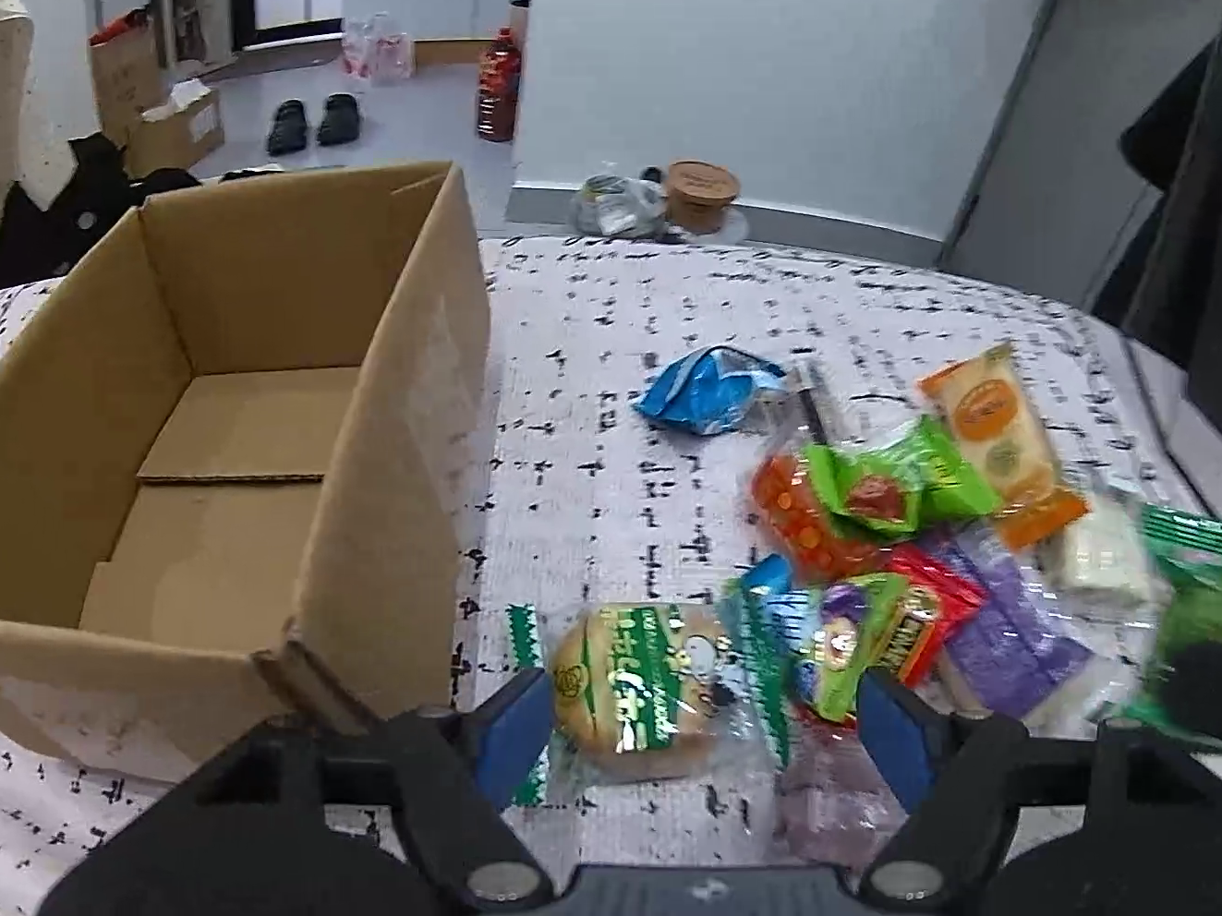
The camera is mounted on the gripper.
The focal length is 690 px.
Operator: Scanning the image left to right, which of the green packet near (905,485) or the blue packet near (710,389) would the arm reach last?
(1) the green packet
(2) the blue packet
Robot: 1
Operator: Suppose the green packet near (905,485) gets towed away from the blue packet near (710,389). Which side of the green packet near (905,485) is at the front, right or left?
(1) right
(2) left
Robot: 1
